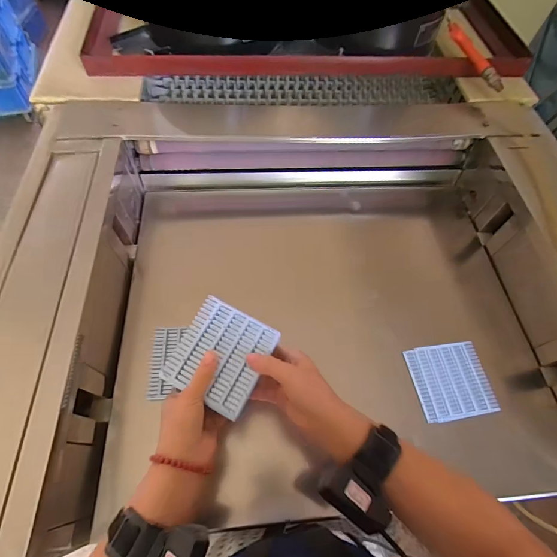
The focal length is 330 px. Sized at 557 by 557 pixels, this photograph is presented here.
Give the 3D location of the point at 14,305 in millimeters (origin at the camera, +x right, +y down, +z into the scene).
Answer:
(-344, 35, 435)

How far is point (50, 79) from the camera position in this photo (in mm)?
654

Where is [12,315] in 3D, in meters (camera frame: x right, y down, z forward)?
(-0.341, 0.048, 0.427)

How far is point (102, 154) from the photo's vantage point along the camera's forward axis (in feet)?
1.89

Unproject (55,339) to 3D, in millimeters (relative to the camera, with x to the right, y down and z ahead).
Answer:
(-278, 76, 415)

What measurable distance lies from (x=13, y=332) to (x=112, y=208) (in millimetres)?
226

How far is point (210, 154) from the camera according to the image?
0.69 meters

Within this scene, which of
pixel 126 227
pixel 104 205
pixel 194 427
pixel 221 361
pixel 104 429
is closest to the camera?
pixel 194 427

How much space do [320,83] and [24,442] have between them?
89.2cm

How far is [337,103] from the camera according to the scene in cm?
78.4

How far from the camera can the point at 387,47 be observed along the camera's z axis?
763mm

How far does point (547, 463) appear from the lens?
1.732 feet

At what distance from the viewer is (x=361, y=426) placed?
0.36 meters

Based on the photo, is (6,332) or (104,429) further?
(104,429)

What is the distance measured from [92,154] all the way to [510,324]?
2.630ft

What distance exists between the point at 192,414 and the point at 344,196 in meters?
0.55

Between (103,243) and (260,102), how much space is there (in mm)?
485

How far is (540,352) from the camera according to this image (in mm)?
552

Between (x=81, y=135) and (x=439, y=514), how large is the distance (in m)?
0.74

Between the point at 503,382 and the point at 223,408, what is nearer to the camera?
the point at 223,408

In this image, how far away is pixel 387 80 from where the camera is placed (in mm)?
836

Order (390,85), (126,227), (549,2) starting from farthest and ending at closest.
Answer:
(549,2) → (390,85) → (126,227)

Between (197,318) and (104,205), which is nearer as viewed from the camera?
(197,318)
